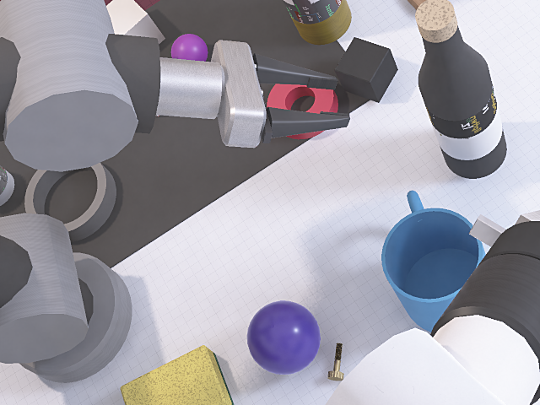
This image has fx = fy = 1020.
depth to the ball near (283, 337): 35.0 inches
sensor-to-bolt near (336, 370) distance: 36.2 inches
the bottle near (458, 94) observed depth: 33.0 inches
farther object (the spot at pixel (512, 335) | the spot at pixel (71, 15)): the spot at pixel (71, 15)
